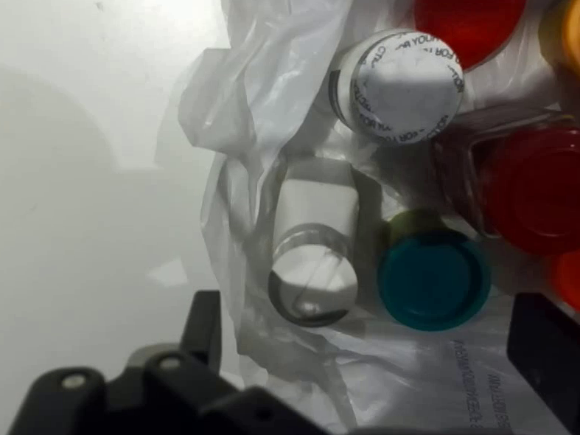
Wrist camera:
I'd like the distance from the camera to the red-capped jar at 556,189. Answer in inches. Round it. 7 inches from the camera.
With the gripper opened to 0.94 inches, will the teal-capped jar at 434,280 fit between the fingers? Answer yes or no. no
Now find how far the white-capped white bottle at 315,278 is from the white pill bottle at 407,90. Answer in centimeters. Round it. It's about 8 centimeters.
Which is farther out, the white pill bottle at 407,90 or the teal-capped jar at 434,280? the teal-capped jar
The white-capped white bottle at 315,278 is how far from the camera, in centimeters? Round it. Somewhere near 21 centimeters.
